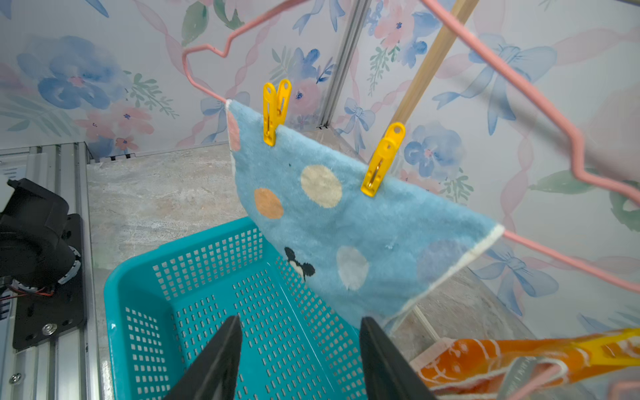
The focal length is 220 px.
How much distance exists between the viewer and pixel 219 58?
561 millimetres

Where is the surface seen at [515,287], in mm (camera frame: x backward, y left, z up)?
(-520, -488, -190)

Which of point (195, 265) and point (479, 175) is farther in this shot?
point (479, 175)

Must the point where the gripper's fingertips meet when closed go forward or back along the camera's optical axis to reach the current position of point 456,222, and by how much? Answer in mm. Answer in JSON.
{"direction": "forward", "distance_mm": 64}

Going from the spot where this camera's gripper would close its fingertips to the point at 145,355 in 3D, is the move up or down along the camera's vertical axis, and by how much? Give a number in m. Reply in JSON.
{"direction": "down", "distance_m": 0.125}

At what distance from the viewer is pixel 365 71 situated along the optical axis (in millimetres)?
708

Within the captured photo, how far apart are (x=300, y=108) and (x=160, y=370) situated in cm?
75.3

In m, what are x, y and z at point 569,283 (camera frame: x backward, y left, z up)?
(-0.447, -0.527, -0.156)

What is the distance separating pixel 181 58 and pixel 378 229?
0.58 m

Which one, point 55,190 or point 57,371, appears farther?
point 55,190

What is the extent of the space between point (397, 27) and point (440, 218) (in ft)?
2.08

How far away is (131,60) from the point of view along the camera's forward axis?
0.47 m

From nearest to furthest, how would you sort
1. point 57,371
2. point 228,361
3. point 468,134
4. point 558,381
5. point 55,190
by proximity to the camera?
point 228,361 < point 558,381 < point 57,371 < point 55,190 < point 468,134

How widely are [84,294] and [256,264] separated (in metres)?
0.26

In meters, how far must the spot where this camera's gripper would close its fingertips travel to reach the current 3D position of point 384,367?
0.04

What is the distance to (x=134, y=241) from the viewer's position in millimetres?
416

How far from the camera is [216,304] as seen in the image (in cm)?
38.4

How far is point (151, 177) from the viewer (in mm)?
513

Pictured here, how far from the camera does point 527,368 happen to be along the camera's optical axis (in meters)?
0.20

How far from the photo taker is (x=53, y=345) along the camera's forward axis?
30.9 cm

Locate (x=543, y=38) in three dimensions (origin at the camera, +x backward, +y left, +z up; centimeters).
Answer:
(-40.2, -42.7, 26.9)

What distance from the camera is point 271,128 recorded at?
0.21m

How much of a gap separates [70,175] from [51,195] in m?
0.23

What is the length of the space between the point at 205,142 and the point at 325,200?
2.006 ft

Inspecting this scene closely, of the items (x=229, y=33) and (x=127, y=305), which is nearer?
(x=127, y=305)

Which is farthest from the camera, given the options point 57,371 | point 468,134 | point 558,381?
point 468,134

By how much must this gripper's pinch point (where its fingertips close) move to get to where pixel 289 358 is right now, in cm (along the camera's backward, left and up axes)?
(-26.3, 2.6, -18.6)
